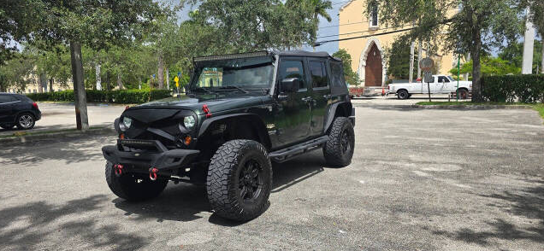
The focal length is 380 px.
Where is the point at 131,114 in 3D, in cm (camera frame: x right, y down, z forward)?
(-164, -12, 441)

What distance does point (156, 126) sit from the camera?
425cm

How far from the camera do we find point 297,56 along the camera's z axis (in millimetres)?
5824

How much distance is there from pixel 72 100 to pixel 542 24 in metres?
40.6

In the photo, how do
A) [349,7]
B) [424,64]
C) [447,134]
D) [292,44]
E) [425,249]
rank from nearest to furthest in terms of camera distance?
[425,249]
[447,134]
[424,64]
[292,44]
[349,7]

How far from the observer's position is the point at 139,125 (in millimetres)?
4371

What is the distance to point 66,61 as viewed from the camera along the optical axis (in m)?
33.4

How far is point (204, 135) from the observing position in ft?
13.4

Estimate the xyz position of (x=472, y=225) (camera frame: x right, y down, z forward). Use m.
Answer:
(2.10, 1.05, 3.96)

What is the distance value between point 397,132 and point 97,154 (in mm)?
8099

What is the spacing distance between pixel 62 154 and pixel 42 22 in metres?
3.02

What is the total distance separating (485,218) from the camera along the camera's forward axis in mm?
4172

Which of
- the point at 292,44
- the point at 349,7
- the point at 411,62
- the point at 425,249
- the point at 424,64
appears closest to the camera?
the point at 425,249

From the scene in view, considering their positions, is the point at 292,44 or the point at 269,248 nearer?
the point at 269,248

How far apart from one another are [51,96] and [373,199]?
4691 centimetres

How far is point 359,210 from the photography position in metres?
4.48

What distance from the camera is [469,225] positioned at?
396 cm

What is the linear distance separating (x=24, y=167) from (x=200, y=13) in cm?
1967

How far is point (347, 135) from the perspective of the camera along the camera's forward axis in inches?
272

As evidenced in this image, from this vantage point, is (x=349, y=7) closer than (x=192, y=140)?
No

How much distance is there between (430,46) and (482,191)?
1935 cm

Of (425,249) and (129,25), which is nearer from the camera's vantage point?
(425,249)

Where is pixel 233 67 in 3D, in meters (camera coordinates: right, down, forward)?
(-0.57, -0.84, 5.50)
